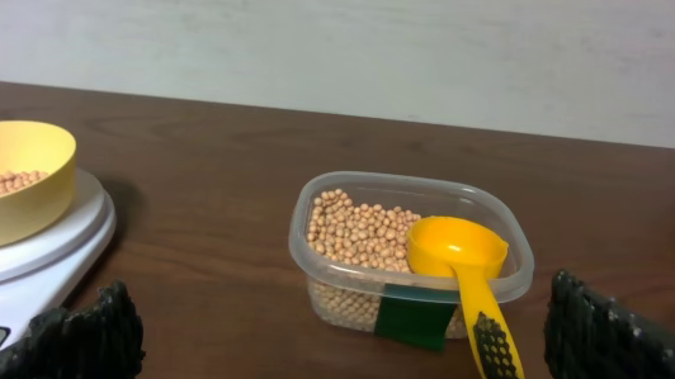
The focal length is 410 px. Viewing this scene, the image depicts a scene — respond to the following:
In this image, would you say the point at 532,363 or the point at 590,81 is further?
the point at 590,81

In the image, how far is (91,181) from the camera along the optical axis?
0.354 metres

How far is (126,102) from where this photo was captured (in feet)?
1.939

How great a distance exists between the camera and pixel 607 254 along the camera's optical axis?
15.99 inches

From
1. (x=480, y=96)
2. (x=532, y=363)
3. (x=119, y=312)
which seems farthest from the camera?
(x=480, y=96)

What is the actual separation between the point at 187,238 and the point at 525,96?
1.695 feet

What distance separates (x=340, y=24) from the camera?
556 millimetres

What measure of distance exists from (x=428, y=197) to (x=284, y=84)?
13.54 inches

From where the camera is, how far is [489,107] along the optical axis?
62.1cm

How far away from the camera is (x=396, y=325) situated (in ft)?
0.918

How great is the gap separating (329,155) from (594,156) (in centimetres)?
39.3

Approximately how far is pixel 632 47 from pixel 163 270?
2.170 feet

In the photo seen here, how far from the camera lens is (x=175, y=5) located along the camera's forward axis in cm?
54.1

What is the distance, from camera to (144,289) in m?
0.311

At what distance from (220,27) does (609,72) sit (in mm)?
560

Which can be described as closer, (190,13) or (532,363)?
(532,363)

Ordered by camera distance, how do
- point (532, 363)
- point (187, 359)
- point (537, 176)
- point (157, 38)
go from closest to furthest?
1. point (187, 359)
2. point (532, 363)
3. point (537, 176)
4. point (157, 38)

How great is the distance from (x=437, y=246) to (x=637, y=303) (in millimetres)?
201

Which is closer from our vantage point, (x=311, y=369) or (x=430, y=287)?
(x=430, y=287)

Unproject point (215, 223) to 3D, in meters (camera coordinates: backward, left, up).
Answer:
(-0.381, 0.113, -0.032)

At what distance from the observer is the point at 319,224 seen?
0.303m

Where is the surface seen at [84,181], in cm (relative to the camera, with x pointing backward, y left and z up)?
(-35.0, 21.8, 0.7)

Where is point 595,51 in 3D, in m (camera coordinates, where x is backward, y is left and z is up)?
(-0.576, -0.365, 0.196)
